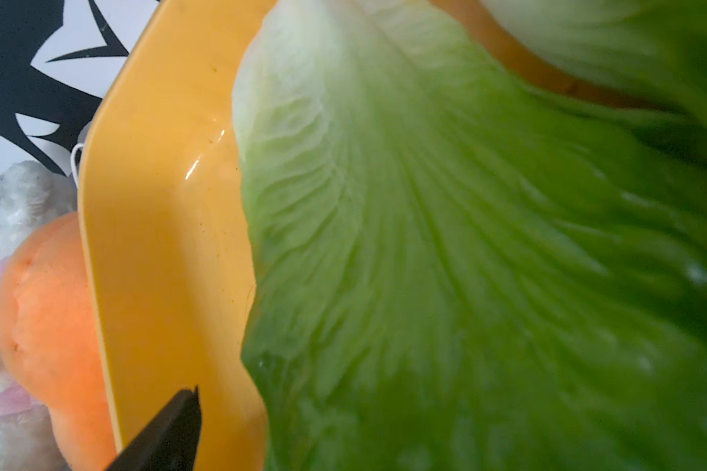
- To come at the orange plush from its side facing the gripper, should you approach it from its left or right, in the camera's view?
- right
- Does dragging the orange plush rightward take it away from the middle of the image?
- no
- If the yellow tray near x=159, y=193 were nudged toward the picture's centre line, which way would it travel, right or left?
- right
